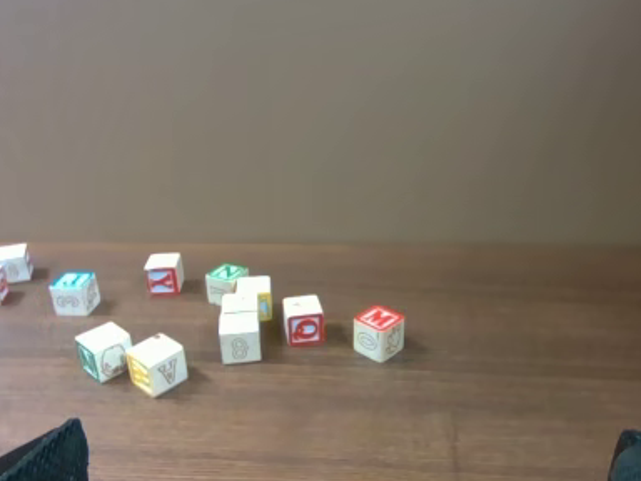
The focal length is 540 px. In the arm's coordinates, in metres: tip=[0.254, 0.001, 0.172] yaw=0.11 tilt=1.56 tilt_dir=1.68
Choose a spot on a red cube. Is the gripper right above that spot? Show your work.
Red cube: at (379, 333)
Spot straight below the gripper: below the picture
Gap right in the picture ≈ 0.022 m
Gap up in the picture ≈ 0.280 m
Picture right, in the arm's axes = (cos(yaw), sin(yaw)) = (cos(0.11), sin(0.11)) = (0.994, 0.110)
Picture up, in the arm's axes = (-sin(yaw), cos(yaw)) = (-0.110, 0.994)
Move = gap right · picture right + gap up · picture up = 0.022 · (0.994, 0.110) + 0.280 · (-0.110, 0.994) = (-0.009, 0.281) m
Target = tip + move = (0.254, 0.001) + (-0.009, 0.281) = (0.245, 0.282) m
Distance to move = √((-0.009)² + 0.281²) = 0.281 m
Lined up (within 0.02 m)? 0.281 ≥ 0.02, so no
